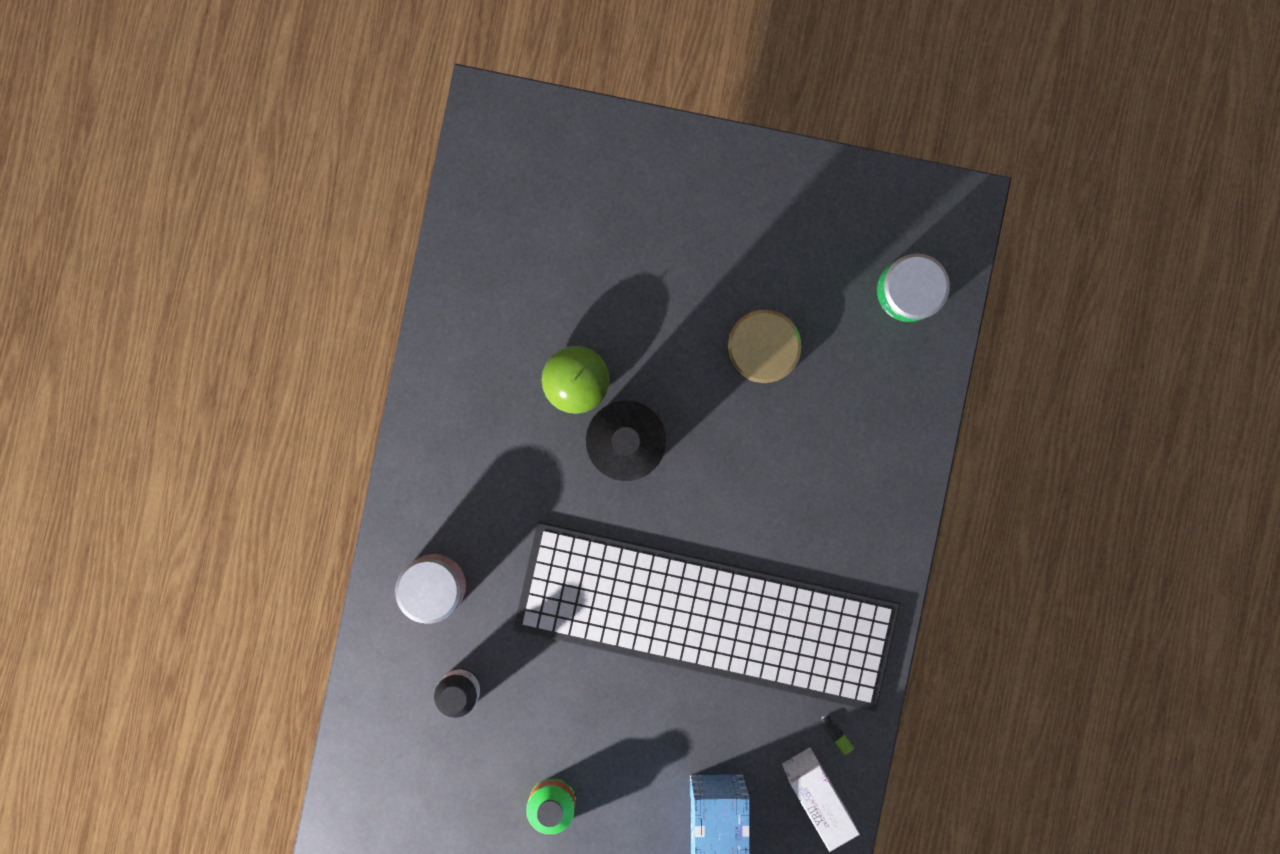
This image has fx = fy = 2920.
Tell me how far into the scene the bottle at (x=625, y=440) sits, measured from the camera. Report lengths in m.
3.10 m
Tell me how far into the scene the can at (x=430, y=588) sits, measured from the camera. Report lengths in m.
3.30 m
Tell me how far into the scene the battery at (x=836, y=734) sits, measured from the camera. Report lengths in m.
3.40 m
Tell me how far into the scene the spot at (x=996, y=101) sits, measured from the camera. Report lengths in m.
4.26 m
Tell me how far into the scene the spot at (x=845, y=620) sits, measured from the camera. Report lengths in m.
3.40 m
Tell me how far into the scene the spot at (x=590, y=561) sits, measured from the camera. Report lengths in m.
3.40 m
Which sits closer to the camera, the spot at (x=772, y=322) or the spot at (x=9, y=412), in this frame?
the spot at (x=772, y=322)
